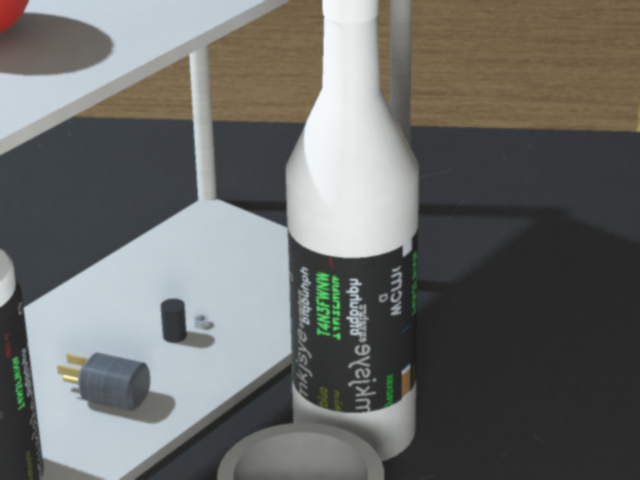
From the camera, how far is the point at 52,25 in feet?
3.369

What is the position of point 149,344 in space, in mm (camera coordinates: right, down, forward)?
(-113, 69, 1206)

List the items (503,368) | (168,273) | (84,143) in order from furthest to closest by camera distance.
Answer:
(84,143) > (168,273) > (503,368)

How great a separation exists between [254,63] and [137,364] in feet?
7.353

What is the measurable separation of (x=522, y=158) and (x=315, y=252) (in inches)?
16.81

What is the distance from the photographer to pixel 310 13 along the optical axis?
3524 mm

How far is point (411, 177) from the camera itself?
3.370 ft

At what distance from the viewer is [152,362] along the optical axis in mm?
1189

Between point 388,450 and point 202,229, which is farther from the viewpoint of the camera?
point 202,229

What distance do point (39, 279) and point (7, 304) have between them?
11.24 inches

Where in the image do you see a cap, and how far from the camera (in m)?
(173, 320), 1.197 m

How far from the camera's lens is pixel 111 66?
0.982 m

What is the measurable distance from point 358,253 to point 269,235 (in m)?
0.297

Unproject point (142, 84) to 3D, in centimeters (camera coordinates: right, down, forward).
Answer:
(-31.9, -28.0, 328.2)

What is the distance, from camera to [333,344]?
106.3cm

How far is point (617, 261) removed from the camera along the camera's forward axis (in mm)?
1297

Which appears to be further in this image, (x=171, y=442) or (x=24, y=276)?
(x=24, y=276)

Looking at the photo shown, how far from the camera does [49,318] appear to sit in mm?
1234
